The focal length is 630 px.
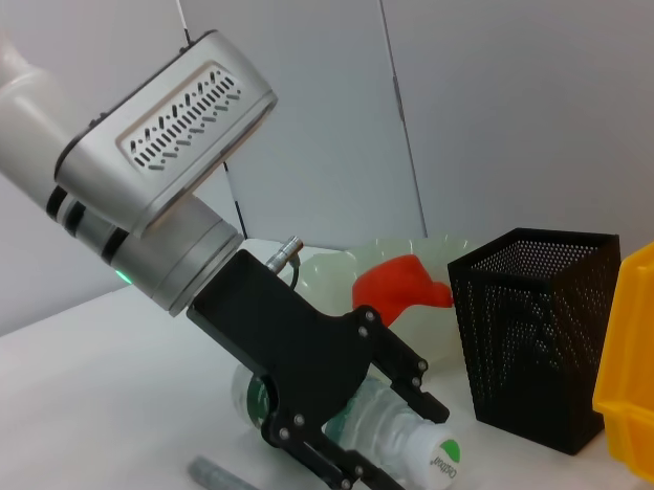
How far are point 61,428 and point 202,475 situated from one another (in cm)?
19.4

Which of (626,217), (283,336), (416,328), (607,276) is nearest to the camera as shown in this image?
(283,336)

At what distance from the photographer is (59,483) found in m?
0.461

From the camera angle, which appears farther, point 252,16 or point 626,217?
point 252,16

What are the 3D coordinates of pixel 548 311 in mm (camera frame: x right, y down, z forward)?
(118, 35, 336)

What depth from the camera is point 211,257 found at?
12.01 inches

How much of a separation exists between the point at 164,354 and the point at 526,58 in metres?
0.443

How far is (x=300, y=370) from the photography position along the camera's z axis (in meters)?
0.302

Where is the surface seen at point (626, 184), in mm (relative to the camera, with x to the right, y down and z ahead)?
(242, -49, 514)

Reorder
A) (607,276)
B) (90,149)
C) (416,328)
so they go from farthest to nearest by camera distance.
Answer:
(416,328) > (607,276) > (90,149)

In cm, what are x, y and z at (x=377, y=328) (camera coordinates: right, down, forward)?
(2.6, 4.3, 32.6)

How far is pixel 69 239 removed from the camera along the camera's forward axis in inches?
35.21

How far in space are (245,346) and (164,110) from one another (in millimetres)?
113

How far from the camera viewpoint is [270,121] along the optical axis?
86.9cm

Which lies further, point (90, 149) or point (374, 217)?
point (374, 217)

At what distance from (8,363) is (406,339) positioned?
19.37 inches

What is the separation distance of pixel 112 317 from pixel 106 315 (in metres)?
0.020

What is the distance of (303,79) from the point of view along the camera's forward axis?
78.4 centimetres

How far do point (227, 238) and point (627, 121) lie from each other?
0.350 m

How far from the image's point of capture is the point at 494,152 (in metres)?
0.604

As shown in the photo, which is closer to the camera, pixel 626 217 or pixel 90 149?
pixel 90 149

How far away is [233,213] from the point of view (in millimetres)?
1020

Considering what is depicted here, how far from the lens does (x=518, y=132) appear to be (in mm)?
577
